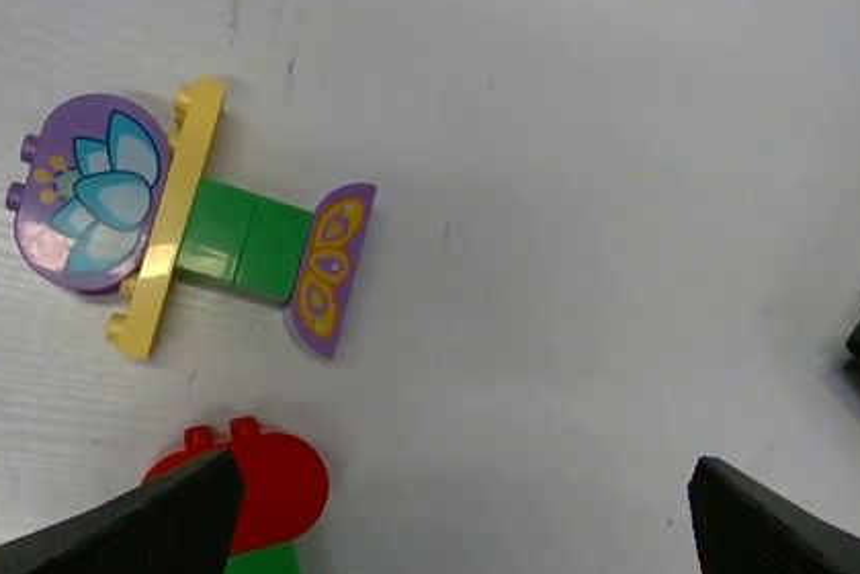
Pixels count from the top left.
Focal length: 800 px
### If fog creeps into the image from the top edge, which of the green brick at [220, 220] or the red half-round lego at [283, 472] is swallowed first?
The green brick.

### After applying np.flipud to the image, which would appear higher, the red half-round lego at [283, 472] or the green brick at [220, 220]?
The red half-round lego.

